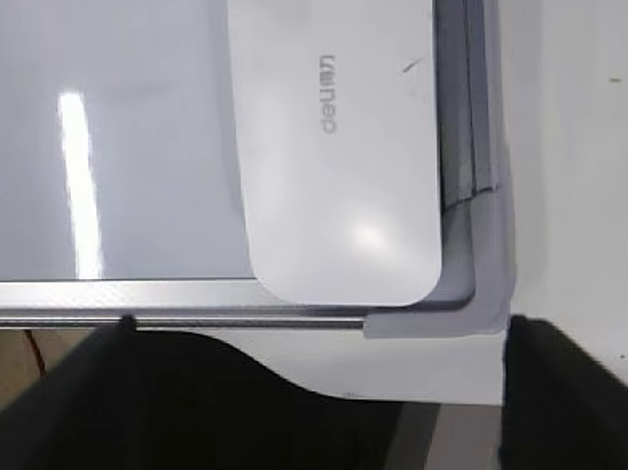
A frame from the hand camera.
**i need the depth for pixel (593, 273)
(in millimeters) Just the number.**
267

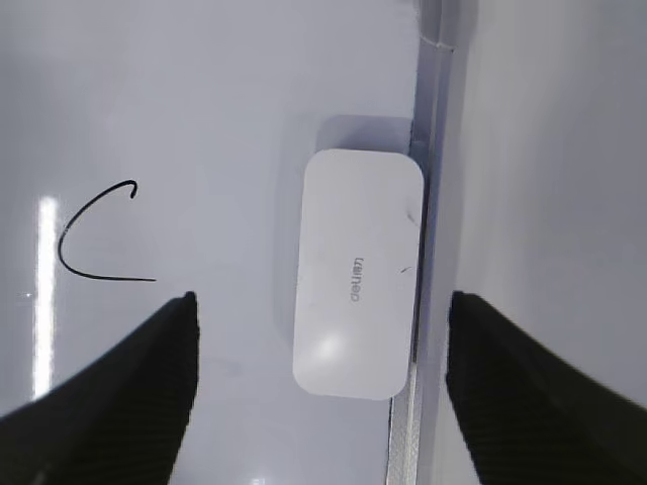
**i need the depth for the eraser @ (359, 274)
(in millimeters) Just the number.**
254

